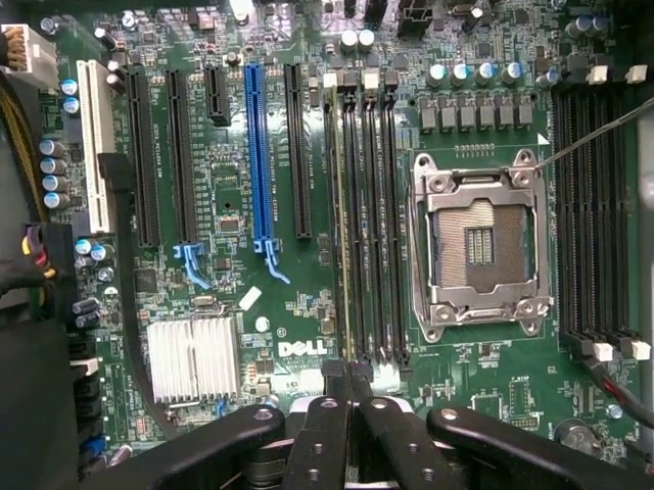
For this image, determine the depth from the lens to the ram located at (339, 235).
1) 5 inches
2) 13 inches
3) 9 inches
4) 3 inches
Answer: 3
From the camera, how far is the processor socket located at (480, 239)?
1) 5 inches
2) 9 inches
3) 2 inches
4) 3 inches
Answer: 2
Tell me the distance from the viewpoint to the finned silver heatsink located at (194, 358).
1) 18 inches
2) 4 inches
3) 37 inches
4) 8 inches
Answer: 4
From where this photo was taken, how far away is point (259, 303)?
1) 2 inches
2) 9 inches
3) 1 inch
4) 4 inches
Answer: 2
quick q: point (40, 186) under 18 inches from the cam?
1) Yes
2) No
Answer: 1
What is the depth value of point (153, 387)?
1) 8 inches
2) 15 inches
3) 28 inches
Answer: 1
